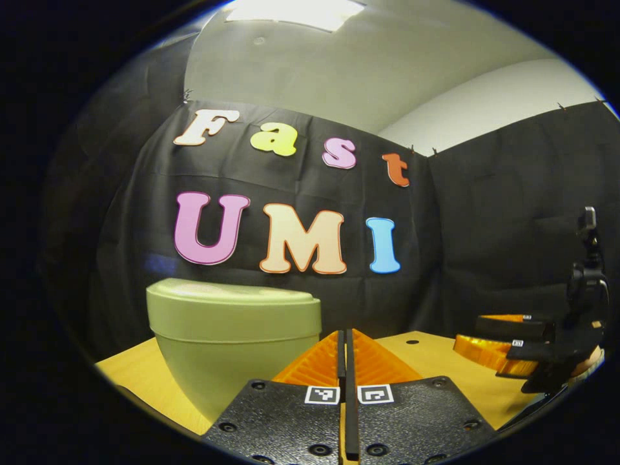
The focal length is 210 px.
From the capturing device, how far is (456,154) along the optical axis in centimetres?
95.5

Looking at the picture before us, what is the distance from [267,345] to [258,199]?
677mm

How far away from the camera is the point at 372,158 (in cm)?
104.6

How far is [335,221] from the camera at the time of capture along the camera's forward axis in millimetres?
852

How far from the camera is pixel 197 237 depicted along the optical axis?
0.669 meters

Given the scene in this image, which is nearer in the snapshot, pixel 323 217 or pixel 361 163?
pixel 323 217

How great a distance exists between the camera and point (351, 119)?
193.7 cm

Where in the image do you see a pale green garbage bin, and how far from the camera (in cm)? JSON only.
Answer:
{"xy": [237, 336], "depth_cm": 16.3}

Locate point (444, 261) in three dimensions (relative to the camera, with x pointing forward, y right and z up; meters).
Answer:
(0.940, 0.724, -0.178)

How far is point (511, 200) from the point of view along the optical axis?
1.991 feet

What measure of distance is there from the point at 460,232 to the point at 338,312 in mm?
777

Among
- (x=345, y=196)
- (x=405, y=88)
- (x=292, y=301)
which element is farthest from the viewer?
(x=405, y=88)

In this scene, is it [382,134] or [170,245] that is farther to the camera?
[382,134]

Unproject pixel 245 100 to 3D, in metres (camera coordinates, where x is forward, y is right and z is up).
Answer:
(1.741, -0.780, 1.610)

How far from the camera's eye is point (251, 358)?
16.5cm

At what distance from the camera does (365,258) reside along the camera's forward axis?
0.846 m

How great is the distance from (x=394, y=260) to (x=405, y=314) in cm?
30.6

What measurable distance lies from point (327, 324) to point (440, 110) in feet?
6.248
